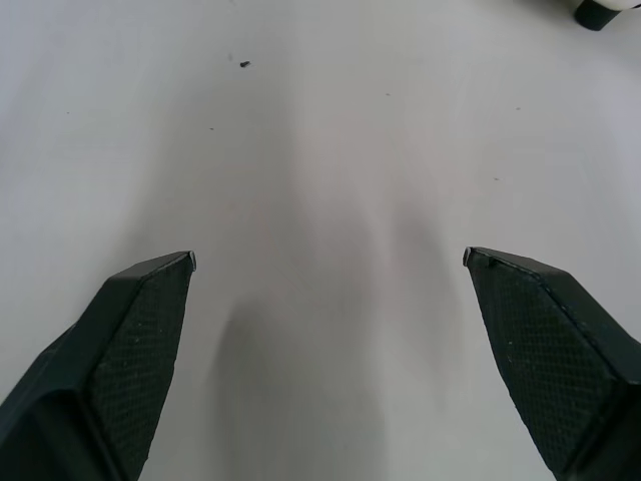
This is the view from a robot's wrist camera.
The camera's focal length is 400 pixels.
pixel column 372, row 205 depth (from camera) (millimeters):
139
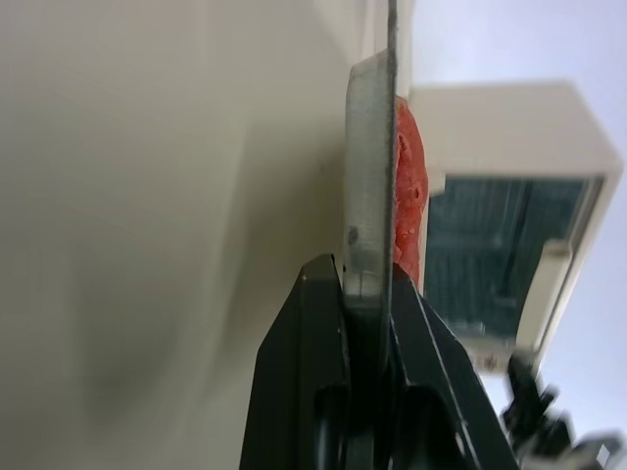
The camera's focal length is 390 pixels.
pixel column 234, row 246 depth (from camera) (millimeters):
108
